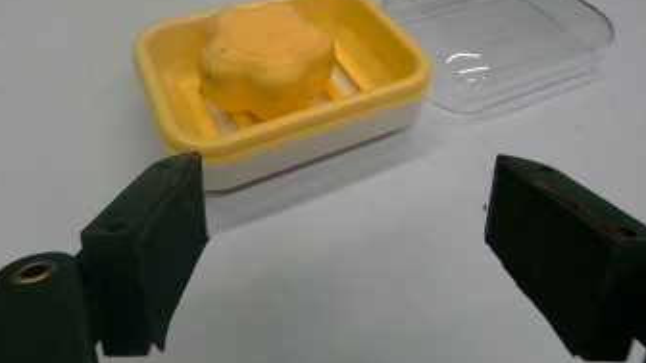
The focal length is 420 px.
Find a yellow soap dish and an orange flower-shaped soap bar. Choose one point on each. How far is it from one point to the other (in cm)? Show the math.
Yellow soap dish: at (375, 50), depth ≈ 22.7 cm
Orange flower-shaped soap bar: at (266, 58), depth ≈ 18.0 cm
Offset in the image plane ≈ 5.7 cm
Depth offset = 22.7 − 18.0 = 4.7 cm
Total distance = √(offset in the image plane² + depth offset²) = √(5.7² + 4.7²) = 7.4 cm
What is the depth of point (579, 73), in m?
0.256
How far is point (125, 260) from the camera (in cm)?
6.5
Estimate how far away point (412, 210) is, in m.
0.189
